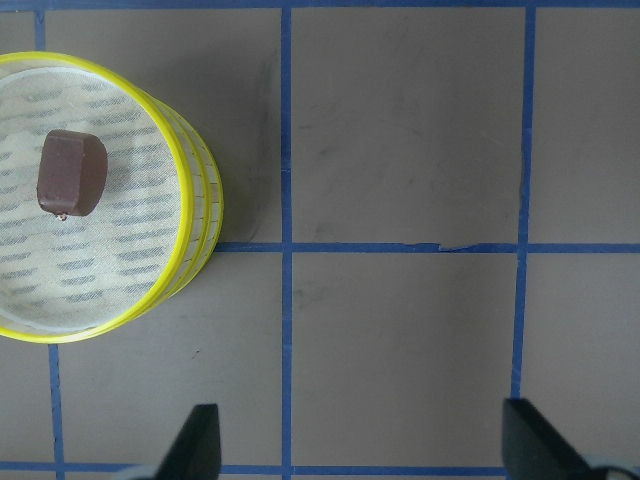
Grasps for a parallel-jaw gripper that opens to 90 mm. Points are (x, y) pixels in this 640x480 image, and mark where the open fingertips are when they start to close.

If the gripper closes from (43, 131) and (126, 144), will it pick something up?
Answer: Yes

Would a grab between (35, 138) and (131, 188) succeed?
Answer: Yes

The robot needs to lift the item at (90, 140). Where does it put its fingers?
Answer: [[31, 152], [132, 184]]

